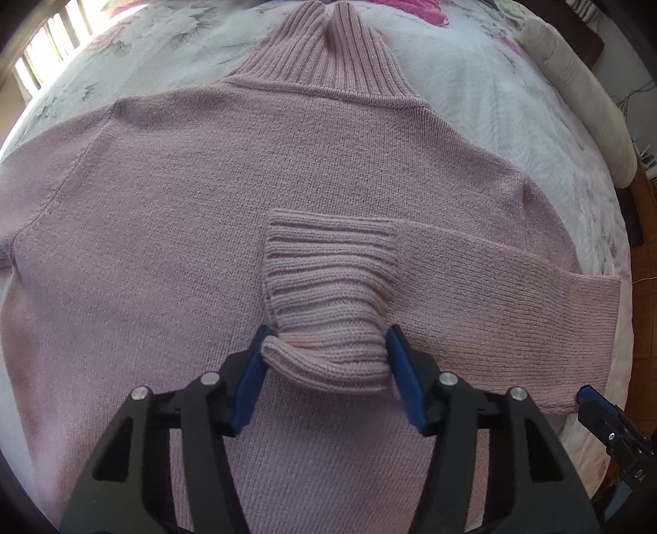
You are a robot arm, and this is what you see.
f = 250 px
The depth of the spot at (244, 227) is 13 centimeters.
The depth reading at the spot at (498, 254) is 14 centimeters.
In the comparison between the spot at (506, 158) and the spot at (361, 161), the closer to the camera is the spot at (361, 161).
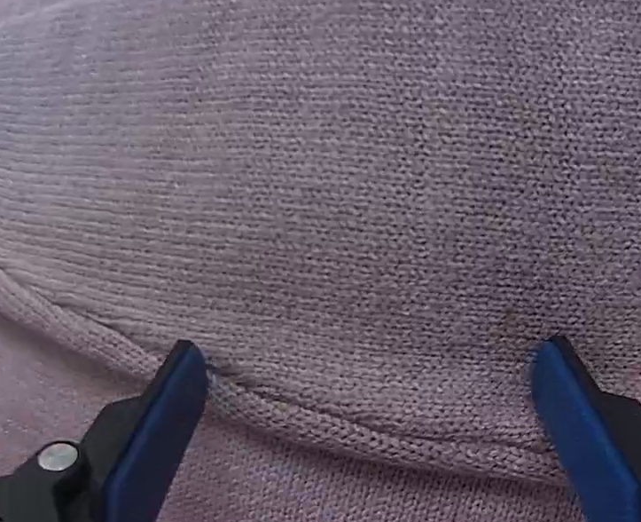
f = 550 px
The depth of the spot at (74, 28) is 15 centimeters.
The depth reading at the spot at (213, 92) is 13 centimeters.
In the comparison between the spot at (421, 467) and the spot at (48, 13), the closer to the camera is the spot at (421, 467).
